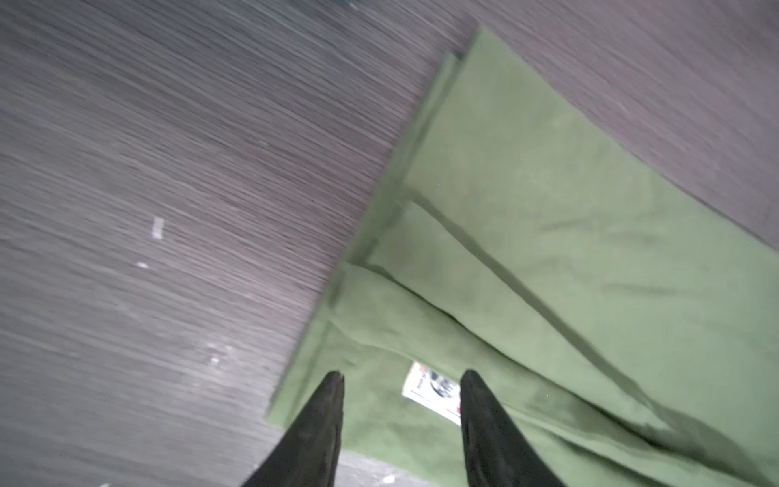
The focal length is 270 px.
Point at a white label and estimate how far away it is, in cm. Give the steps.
Location: (430, 389)
Edge pixels: (428, 408), (444, 377)
Span in the image = sqrt((444 - 428)**2 + (408 - 377)**2) = 35 px
Real span ~ 1.9 cm
Depth = focal length * real span / span in the image = 270 * 1.9 / 35 = 14.7 cm
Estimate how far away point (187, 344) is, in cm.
13.5
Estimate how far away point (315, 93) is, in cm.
14.2
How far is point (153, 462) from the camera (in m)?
0.134
